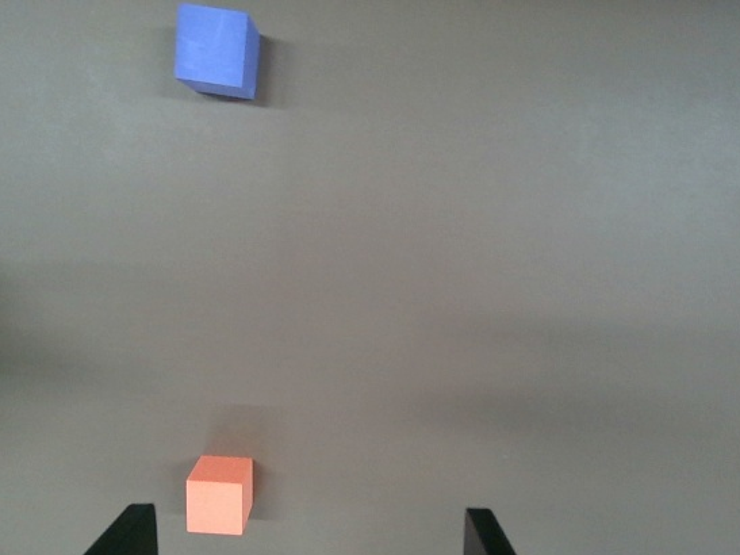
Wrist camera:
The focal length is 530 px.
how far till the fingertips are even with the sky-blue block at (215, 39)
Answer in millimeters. 309
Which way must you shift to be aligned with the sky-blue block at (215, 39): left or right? left
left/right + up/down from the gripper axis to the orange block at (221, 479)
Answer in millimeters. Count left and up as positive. 124, -150
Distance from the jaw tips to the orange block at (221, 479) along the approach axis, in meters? 0.385
